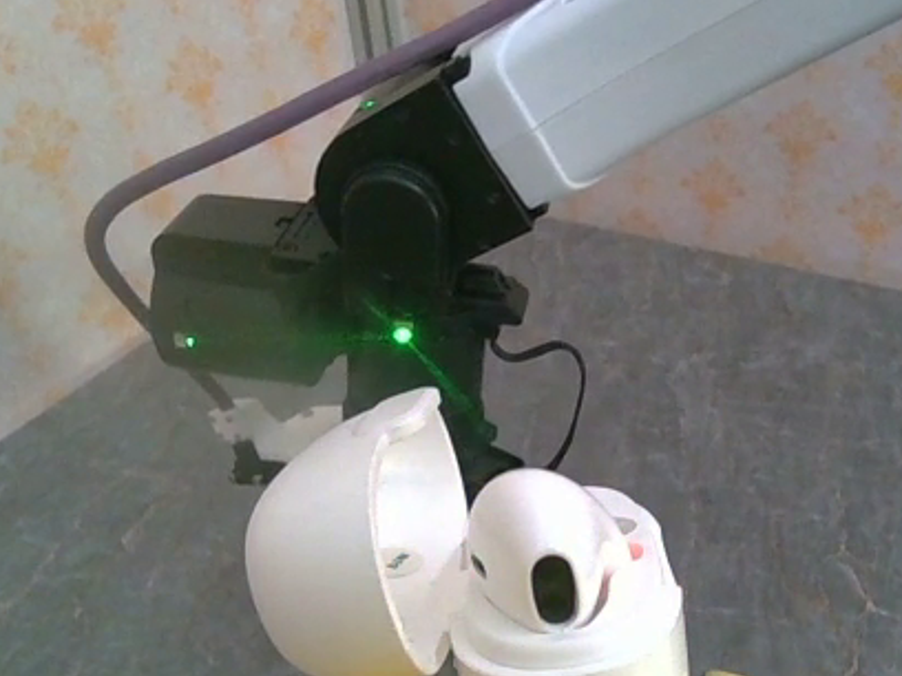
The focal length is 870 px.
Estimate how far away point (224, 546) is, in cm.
50.7
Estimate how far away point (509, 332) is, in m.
0.673
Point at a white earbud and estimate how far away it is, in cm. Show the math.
Position in the image: (544, 542)
Opposite edges: (473, 506), (602, 588)
Size in the image = √((602 - 473)² + (588 - 506)²) = 153 px
Actual size ≈ 1.3 cm
Distance from the camera = focal length × actual size / size in the image = 870 × 1.3 / 153 = 7.4 cm
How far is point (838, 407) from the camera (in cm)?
59.4
